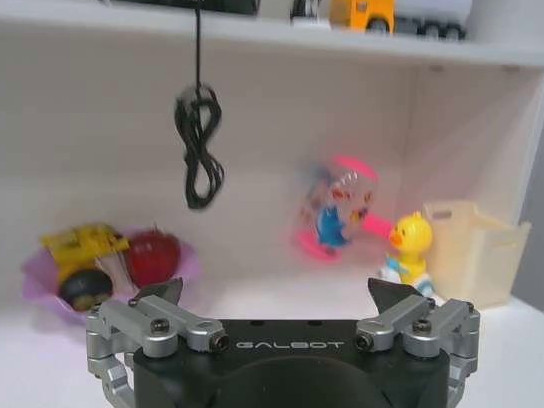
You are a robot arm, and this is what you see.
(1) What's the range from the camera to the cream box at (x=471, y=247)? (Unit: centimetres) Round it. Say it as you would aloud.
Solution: Fifty-two centimetres
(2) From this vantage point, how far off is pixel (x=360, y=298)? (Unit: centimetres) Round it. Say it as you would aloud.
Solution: Fifty-seven centimetres
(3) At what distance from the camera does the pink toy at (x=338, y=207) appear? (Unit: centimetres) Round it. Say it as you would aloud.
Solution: Sixty-three centimetres
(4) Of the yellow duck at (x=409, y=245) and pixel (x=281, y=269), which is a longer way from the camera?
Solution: Pixel (x=281, y=269)
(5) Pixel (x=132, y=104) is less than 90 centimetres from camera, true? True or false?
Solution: True
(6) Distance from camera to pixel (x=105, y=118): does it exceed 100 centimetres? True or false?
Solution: False
